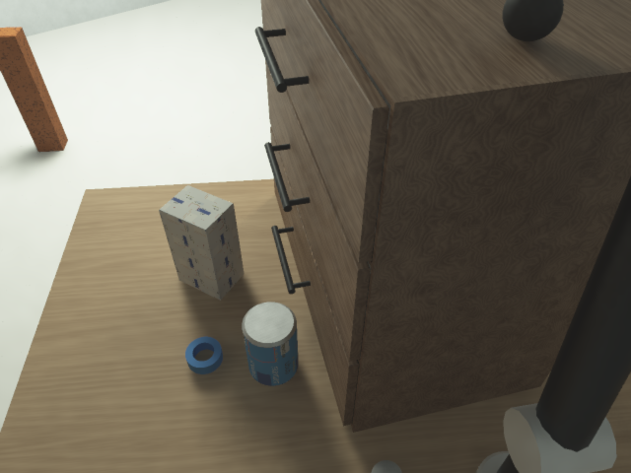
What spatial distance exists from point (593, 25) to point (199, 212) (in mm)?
542

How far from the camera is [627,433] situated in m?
0.69

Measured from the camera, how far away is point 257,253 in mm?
923

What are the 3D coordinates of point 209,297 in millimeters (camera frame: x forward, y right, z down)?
(853, -178, 102)

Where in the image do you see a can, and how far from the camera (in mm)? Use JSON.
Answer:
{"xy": [271, 343], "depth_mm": 662}

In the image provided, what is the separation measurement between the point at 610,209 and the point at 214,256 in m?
0.53

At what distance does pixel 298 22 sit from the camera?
529mm

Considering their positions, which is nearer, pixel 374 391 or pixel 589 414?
pixel 589 414

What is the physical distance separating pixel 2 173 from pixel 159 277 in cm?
187.0

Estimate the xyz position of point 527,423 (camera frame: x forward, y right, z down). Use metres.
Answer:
(0.482, 0.202, 0.177)

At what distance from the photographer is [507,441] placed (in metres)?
0.53

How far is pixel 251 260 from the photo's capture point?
0.91m

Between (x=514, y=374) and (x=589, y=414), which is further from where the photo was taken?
(x=514, y=374)

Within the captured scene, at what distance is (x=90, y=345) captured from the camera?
78.6cm

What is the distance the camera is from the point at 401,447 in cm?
67.6

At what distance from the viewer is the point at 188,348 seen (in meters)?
0.76

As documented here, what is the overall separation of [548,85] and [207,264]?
56.8cm

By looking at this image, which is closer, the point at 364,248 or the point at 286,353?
the point at 364,248
